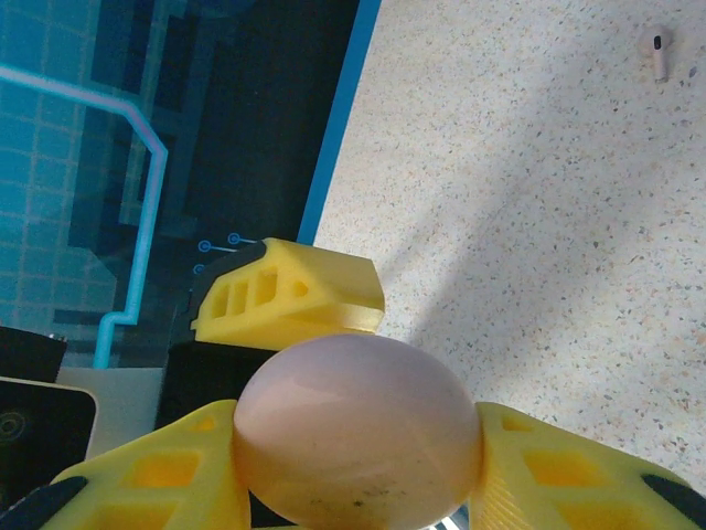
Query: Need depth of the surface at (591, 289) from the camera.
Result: The camera is 26.9 cm from the surface at (591, 289).
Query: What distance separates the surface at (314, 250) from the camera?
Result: Maybe 12.2 cm.
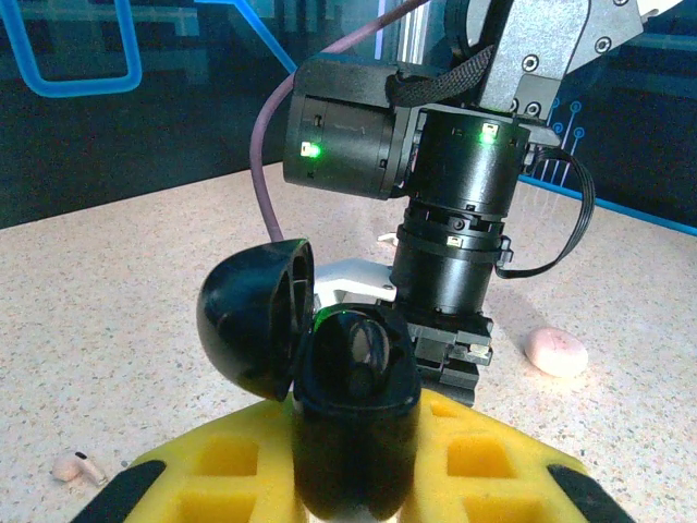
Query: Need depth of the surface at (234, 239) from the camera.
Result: The camera is 51.7 cm from the surface at (234, 239).
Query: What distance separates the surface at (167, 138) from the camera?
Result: Maybe 61.1 cm.
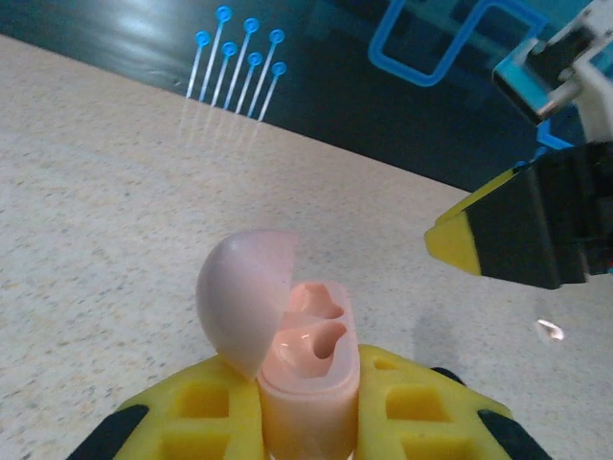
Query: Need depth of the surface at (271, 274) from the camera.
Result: The camera is 6.9 cm from the surface at (271, 274).
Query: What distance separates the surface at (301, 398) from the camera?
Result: Maybe 6.3 cm.
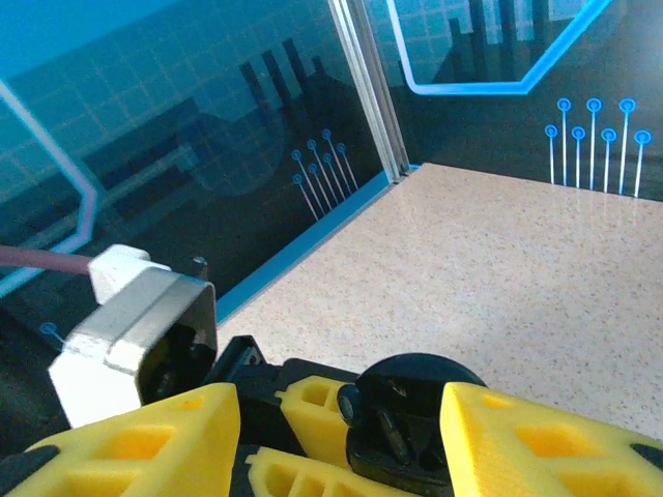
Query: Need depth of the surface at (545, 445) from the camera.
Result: The camera is 7.1 cm from the surface at (545, 445).
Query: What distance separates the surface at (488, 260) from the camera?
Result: Maybe 53.9 cm.
